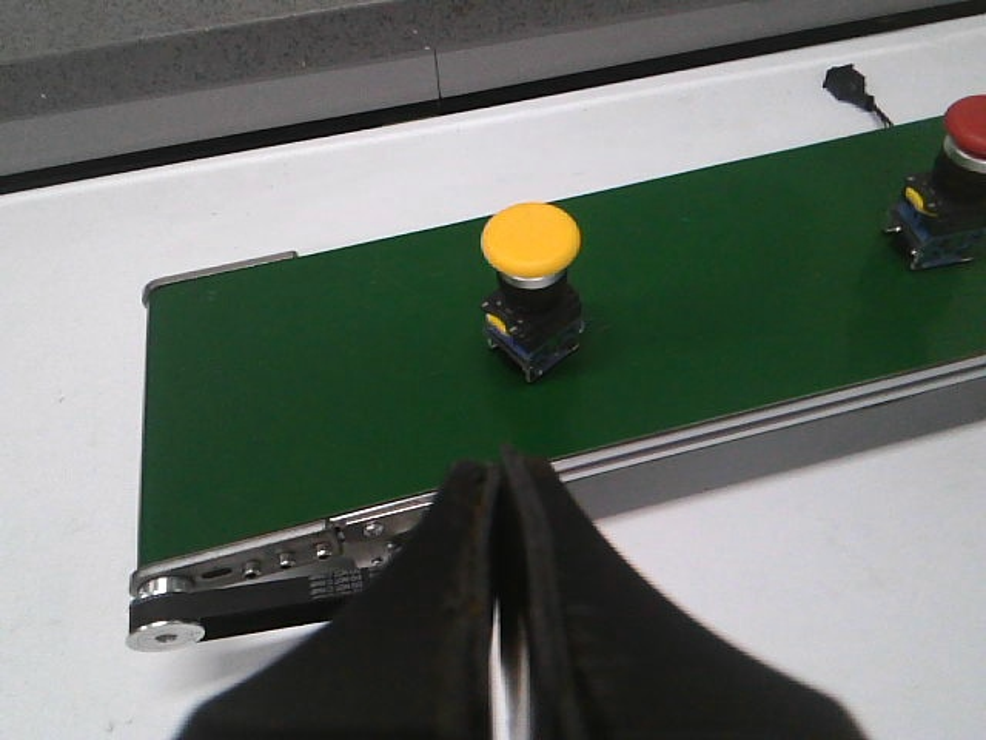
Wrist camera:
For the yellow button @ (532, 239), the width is 3.7 cm.
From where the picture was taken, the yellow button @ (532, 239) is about 28.5 cm away.
